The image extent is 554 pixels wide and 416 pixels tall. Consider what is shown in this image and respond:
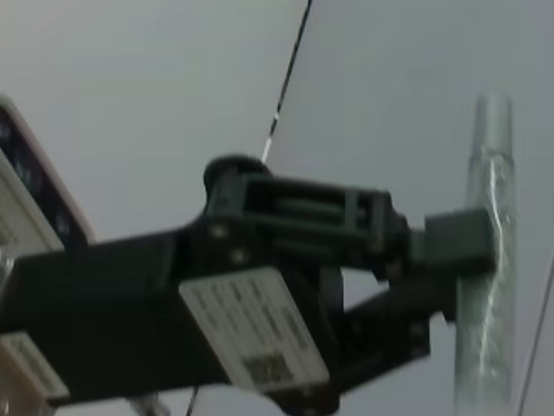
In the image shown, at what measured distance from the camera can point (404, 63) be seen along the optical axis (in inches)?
33.11

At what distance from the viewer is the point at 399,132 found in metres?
0.812

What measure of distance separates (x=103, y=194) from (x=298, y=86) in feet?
0.695

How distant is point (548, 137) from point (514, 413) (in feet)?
0.592

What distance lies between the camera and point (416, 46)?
2.741 ft

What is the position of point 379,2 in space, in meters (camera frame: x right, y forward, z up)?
(0.092, 0.908, 0.186)

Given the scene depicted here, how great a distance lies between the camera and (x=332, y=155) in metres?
0.885

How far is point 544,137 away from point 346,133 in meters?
0.241

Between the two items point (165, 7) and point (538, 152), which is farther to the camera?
point (165, 7)

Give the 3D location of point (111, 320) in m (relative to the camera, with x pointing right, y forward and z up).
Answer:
(-0.048, 0.310, -0.033)

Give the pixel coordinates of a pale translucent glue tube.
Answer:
(487, 336)

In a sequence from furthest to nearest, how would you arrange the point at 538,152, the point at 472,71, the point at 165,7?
the point at 165,7
the point at 472,71
the point at 538,152

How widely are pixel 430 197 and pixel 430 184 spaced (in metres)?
0.011

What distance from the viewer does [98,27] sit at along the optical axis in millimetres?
904

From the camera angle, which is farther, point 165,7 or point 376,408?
point 165,7

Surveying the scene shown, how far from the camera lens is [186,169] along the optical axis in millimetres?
939

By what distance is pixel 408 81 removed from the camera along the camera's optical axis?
82.7 cm

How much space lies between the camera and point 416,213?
0.763 meters
